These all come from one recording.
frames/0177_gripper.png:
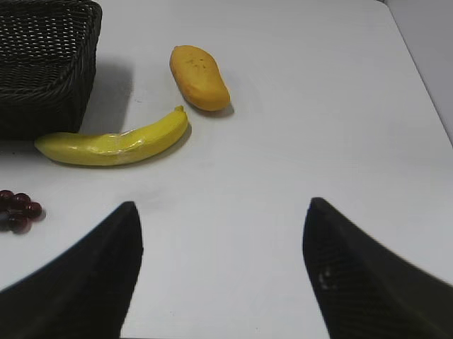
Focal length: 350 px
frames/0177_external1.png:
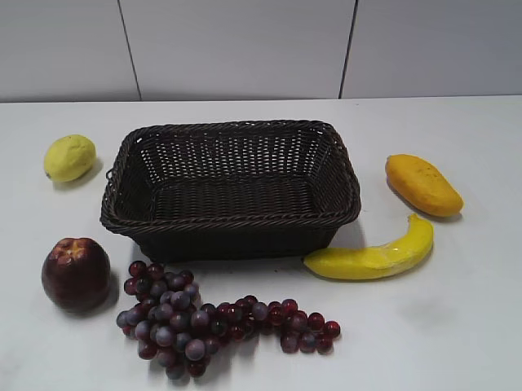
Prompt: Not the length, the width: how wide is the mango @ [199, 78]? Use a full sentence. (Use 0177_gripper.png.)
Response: For the mango @ [199, 78], the width is 0.058 metres.

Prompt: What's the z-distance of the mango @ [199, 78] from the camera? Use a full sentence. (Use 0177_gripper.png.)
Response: The picture puts the mango @ [199, 78] at a depth of 0.441 metres.

